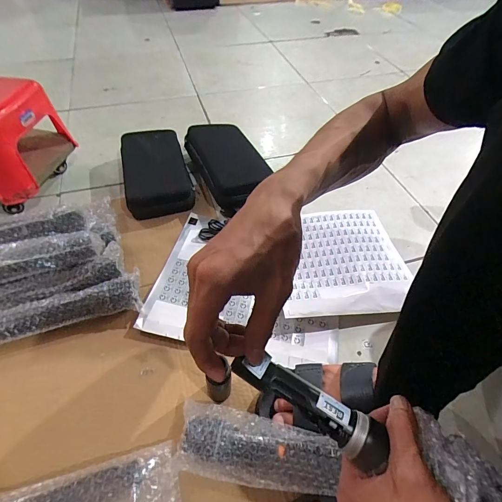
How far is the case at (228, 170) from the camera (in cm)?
74.9
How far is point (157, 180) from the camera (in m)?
0.690
